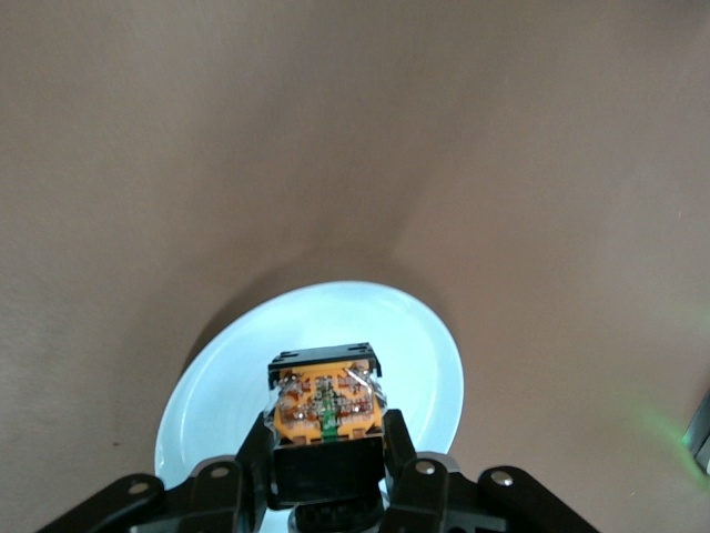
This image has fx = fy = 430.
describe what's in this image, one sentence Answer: A black gripper with an orange and black part between its arms is over a round, pale bluish-white plate on a plain brownish surface, with a dark object and a green glow at the right edge.
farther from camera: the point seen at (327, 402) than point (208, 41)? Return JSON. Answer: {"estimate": false}
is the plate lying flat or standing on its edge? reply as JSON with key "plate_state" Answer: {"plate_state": "lying flat"}
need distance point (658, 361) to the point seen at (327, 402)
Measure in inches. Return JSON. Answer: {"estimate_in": 15.4}
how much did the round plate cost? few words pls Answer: Can't tell from a photo.
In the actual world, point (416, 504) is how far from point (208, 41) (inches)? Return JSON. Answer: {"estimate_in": 7.7}
